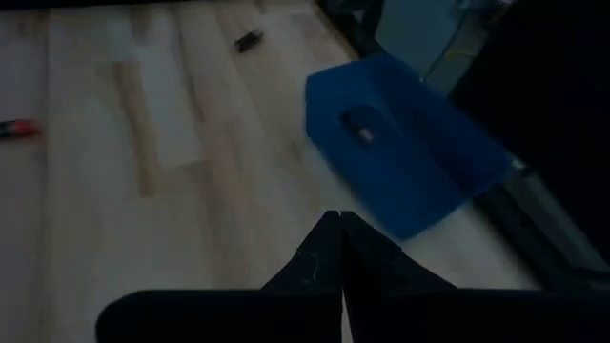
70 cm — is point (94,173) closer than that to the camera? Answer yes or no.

Yes.

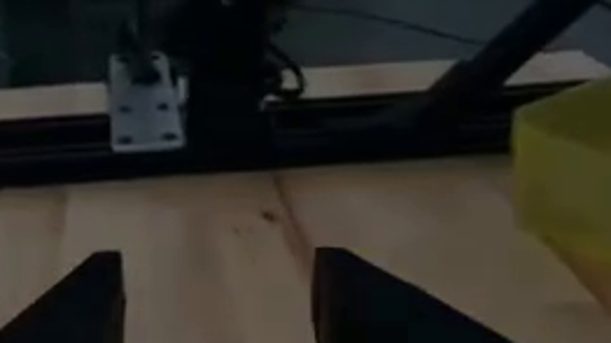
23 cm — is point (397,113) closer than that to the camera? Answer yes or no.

No.

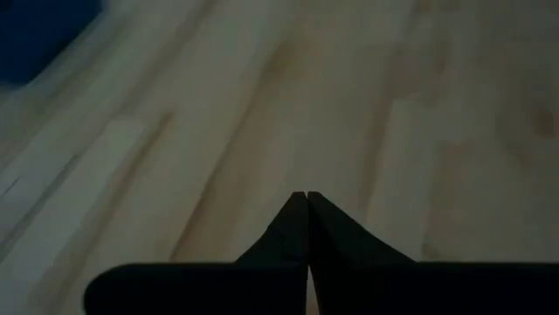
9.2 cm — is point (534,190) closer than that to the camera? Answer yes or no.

No.

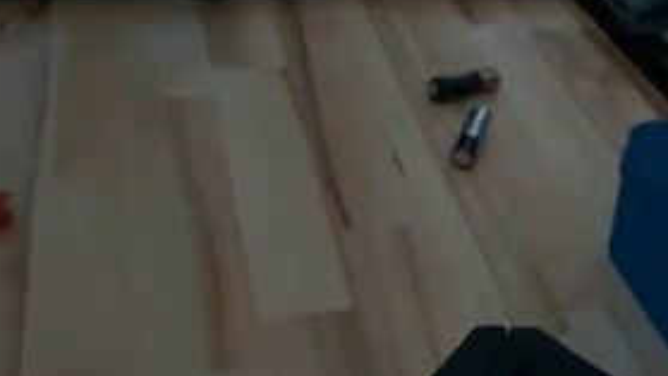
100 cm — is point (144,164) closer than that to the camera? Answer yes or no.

Yes.

